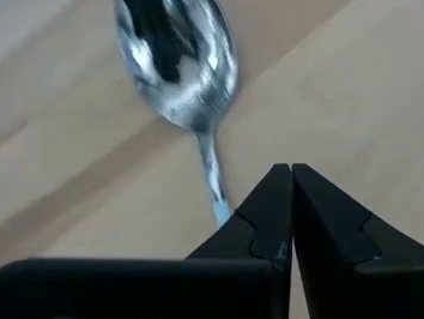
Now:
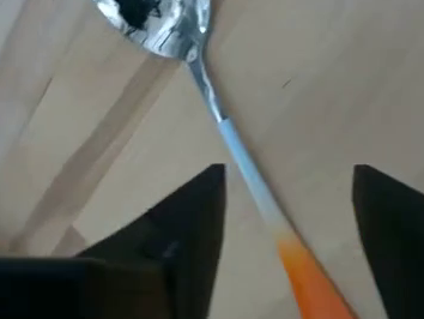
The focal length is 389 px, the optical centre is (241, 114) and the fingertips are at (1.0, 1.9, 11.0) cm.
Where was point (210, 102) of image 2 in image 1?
[211, 180]
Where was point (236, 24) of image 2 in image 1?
[252, 112]
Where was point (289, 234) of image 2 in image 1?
out of view
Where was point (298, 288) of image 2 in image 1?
out of view
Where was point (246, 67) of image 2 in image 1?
[252, 153]
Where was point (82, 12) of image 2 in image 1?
[93, 61]
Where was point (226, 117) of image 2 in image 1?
[224, 198]
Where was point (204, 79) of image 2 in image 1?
[210, 155]
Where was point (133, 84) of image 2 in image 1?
[126, 146]
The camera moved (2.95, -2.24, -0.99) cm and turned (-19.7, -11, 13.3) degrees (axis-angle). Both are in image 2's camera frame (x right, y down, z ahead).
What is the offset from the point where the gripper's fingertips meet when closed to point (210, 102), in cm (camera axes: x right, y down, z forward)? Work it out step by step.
In image 1: (211, 180)
Lens distortion: small
With the camera's turn undone = (211, 180) rotated by (19.7, 11, -13.3) degrees = (286, 42)
Parallax in x = 286 - 210 = 76 px
Pixels from centre = 286 - 241 = 45 px
Depth = (focal length * move right - pixels from centre * move ahead) / parallax = (389 * 2.95 - 45 * (-0.99)) / 76 = (1147.55 - (-44.55)) / 76 = 1192.1 / 76 = 15.7 cm
Right of the camera = (x - centre x) * depth / focal length = (210 - 241) * 15.7 / 389 = -1.3 cm
Down from the camera = (y - centre y) * depth / focal length = (102 - 114) * 15.7 / 389 = -0.5 cm
Offset = (right, down, depth) - fingertips = (-1.3, -0.5, 15.7) - (1.0, 1.9, 11.0) = (-2.3, -2.4, 4.7) cm
Between the fingers? no
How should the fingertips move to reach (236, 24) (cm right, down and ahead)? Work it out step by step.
In image 1: (252, 112)
Lens distortion: small
With the camera's turn undone = (252, 112) rotated by (19.7, 11, -13.3) degrees = (314, -41)
Parallax in x = 314 - 236 = 78 px
Pixels from centre = 314 - 241 = 73 px
Depth = (focal length * move right - pixels from centre * move ahead) / parallax = (389 * 2.95 - 73 * (-0.99)) / 78 = (1147.55 - (-72.27)) / 78 = 1219.82 / 78 = 15.6 cm
Right of the camera = (x - centre x) * depth / focal length = (236 - 241) * 15.6 / 389 = -0.2 cm
Down from the camera = (y - centre y) * depth / focal length = (24 - 114) * 15.6 / 389 = -3.6 cm
Offset = (right, down, depth) - fingertips = (-0.2, -3.6, 15.6) - (1.0, 1.9, 11.0) = (-1.2, -5.5, 4.6) cm
Between the fingers? no
